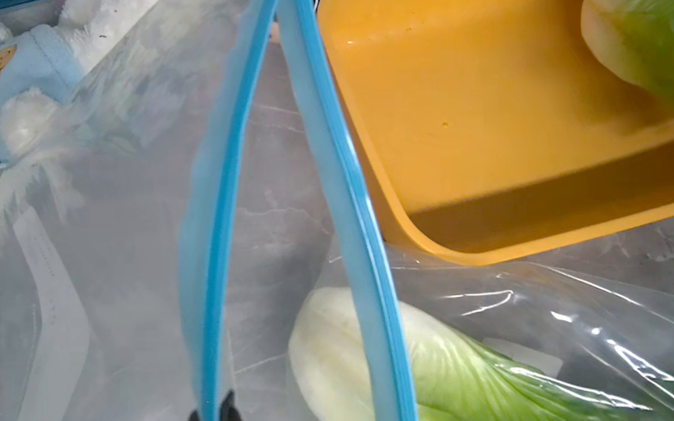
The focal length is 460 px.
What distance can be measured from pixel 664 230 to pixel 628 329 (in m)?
0.096

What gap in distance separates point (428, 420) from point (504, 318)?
0.490 ft

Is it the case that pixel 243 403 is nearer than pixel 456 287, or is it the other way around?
pixel 243 403

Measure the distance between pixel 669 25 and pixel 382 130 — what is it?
0.213 meters

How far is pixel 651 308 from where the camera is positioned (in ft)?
1.451

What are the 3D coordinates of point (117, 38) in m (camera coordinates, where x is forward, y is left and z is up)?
(0.295, 0.158, 0.117)

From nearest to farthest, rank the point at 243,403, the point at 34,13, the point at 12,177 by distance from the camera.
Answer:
the point at 12,177
the point at 243,403
the point at 34,13

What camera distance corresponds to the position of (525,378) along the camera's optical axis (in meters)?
0.306

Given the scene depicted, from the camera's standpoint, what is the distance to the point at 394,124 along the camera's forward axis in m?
0.440

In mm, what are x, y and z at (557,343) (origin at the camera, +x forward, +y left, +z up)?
(412, -160, -94)

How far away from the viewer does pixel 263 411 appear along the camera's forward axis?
1.110ft

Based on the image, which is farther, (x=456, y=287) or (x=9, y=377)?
(x=456, y=287)

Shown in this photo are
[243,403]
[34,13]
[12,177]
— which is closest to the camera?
[12,177]

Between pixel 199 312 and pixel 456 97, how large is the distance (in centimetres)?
41.7

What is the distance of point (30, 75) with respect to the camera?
0.271 metres

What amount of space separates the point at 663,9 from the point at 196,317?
17.50 inches

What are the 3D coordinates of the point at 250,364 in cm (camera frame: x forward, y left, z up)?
(34.6, 6.8, -10.8)

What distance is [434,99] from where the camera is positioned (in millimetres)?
459

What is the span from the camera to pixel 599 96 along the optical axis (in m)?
0.499

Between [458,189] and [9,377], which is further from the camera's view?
[458,189]

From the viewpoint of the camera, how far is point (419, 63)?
1.535 ft

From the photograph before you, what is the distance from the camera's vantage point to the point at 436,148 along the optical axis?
0.442m

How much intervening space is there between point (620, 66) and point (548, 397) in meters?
0.278
